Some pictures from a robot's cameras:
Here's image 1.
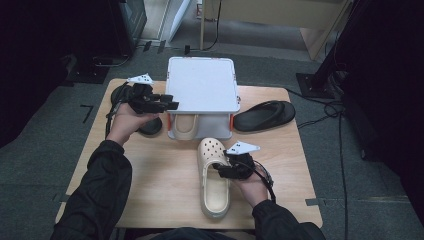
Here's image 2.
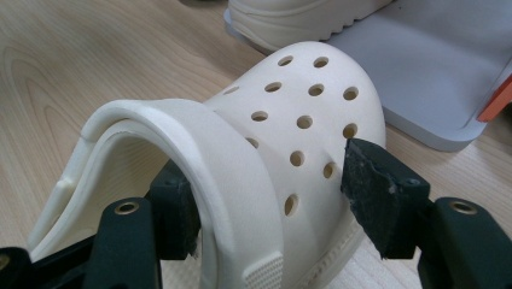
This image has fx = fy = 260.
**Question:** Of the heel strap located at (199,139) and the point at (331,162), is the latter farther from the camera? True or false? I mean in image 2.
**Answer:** true

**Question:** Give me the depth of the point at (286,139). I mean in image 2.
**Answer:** around 4.0 in

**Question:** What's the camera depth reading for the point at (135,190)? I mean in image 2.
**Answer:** around 5.4 in

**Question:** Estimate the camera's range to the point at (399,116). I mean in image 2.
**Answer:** around 7.3 in

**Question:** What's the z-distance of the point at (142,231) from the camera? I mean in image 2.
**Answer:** around 2.3 in

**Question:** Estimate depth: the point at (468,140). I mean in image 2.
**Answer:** around 6.7 in

